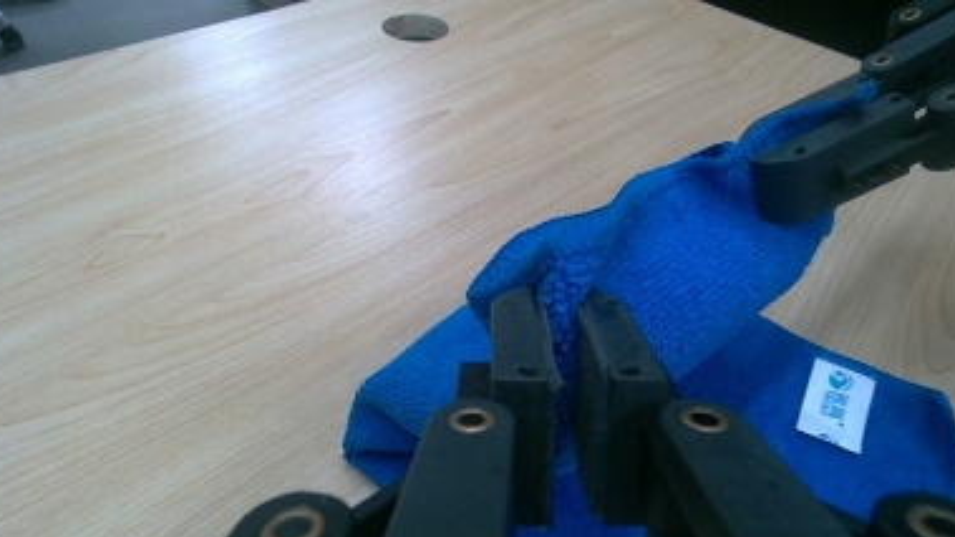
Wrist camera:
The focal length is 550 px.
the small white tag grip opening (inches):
0.9
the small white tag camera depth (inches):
8.0
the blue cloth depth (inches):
4.7
